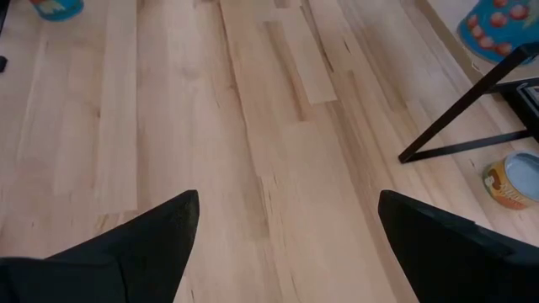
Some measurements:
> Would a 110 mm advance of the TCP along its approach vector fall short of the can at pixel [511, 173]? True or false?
True
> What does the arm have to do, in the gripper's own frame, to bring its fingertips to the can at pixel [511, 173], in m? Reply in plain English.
In the gripper's frame, the offset from the fingertips to the can at pixel [511, 173] is 0.275 m right, 0.077 m down and 0.192 m forward.
